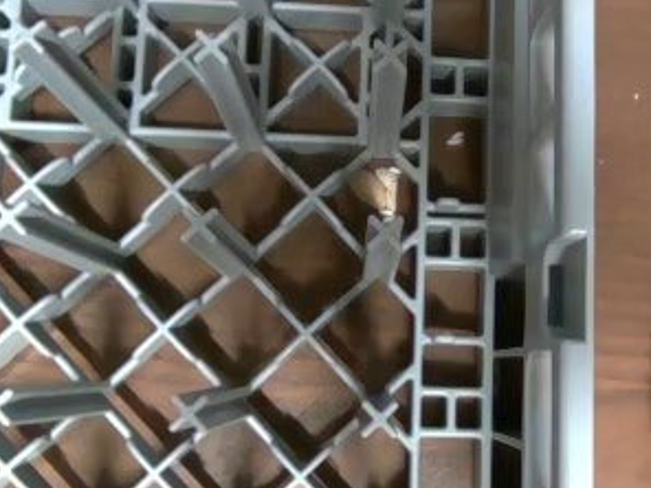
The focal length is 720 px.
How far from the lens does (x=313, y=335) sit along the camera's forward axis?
0.930ft

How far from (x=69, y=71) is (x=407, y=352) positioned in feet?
0.516

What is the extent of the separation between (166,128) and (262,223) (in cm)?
5.3

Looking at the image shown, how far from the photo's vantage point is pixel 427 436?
0.270m

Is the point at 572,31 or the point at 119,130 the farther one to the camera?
the point at 119,130

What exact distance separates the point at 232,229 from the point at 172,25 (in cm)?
11.8

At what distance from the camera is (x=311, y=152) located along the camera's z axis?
11.87 inches

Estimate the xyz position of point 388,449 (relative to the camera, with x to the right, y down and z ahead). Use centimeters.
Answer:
(2.5, 8.2, 28.0)

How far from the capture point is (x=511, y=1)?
0.274m

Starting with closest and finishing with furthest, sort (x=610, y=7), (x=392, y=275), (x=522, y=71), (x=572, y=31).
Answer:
(x=572, y=31)
(x=522, y=71)
(x=392, y=275)
(x=610, y=7)

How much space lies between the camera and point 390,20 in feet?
0.967

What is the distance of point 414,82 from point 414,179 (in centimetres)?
4.3

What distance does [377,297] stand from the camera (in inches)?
11.42

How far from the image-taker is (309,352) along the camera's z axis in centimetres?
29.0

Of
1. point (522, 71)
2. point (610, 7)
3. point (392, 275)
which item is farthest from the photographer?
point (610, 7)

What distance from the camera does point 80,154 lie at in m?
0.300

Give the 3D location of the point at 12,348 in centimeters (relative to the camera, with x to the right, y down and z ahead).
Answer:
(-12.1, 4.1, 29.0)

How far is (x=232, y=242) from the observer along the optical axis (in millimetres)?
251

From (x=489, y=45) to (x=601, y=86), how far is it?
0.172 feet

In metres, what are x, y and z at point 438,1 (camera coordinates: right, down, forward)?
(0.050, -0.104, 0.312)

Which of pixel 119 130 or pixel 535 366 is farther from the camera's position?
pixel 119 130

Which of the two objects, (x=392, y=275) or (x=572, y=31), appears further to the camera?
(x=392, y=275)

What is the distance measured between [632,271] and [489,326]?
0.068 meters
